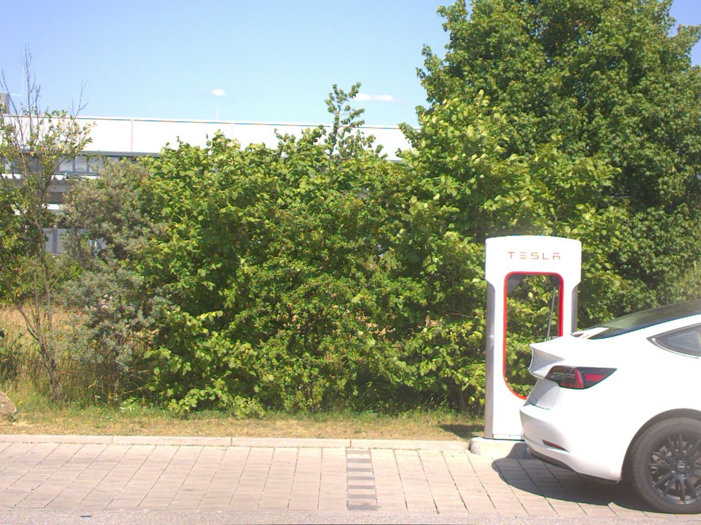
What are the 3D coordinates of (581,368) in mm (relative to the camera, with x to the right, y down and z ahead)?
(1584, 724, 10322)

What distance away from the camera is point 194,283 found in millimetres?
14394

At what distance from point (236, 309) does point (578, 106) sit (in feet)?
14.8

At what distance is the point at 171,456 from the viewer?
12158 millimetres

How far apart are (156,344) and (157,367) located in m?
1.95

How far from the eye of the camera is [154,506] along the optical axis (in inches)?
396

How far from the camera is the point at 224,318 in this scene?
14.5 metres

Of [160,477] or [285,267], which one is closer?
[160,477]

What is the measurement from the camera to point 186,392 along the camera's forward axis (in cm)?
1482

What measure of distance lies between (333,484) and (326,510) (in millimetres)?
947

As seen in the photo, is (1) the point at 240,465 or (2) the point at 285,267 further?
(2) the point at 285,267

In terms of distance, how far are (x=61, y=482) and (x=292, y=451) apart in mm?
2244

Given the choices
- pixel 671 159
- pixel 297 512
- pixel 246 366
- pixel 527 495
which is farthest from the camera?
pixel 671 159

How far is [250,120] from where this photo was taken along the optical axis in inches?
2978

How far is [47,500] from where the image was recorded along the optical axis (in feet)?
33.2

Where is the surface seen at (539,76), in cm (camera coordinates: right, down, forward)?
(219, -214, 1736)

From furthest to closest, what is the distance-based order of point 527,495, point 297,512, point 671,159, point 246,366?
1. point 671,159
2. point 246,366
3. point 527,495
4. point 297,512

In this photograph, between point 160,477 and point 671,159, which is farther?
point 671,159

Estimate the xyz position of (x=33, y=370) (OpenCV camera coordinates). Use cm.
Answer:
(-349, 119, 1655)

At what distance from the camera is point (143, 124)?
75356mm

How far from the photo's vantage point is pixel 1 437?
1267 cm

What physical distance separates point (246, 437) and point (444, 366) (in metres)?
2.48

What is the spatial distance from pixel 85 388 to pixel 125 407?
2.50ft
